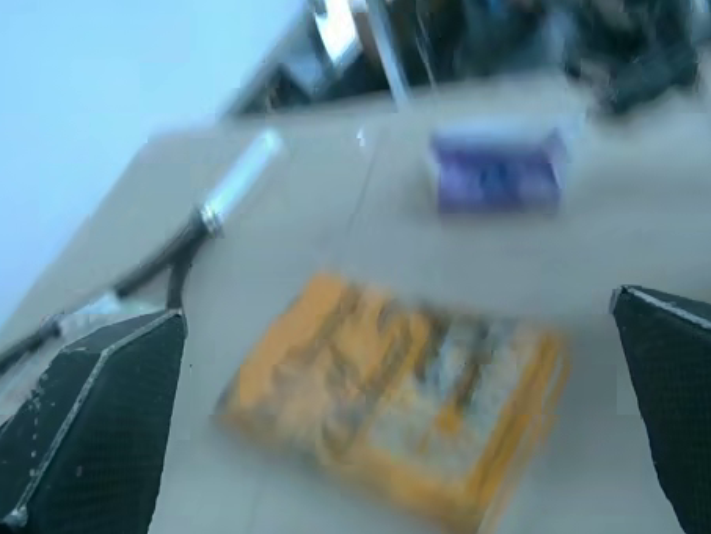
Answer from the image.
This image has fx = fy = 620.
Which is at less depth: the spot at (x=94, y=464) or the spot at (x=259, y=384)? spot at (x=94, y=464)
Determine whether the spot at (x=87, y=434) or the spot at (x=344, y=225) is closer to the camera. spot at (x=87, y=434)
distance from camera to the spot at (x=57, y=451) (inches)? 2.4
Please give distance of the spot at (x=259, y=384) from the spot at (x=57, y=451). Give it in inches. 16.2
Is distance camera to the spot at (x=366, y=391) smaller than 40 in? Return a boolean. true
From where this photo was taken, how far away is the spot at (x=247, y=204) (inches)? 27.0
